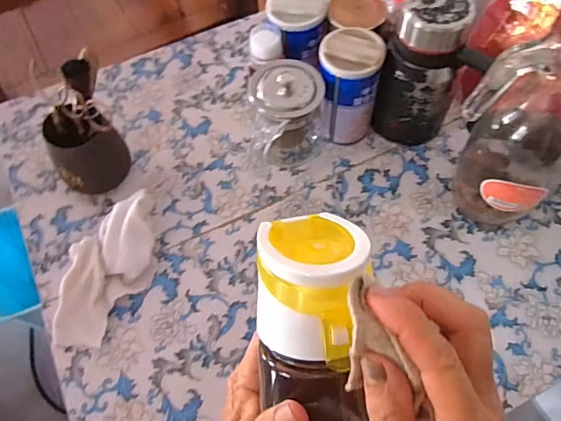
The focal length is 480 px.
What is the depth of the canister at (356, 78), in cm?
53.7
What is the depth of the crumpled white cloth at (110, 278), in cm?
48.7
